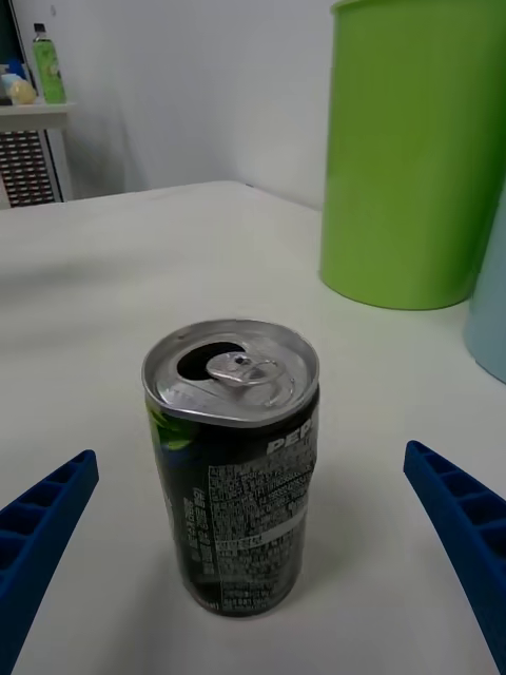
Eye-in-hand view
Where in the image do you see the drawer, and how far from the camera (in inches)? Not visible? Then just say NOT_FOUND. NOT_FOUND
What's the z-distance of the can located at 234,465 from the camera? Not visible? Then just say NOT_FOUND. About 4.4 in.
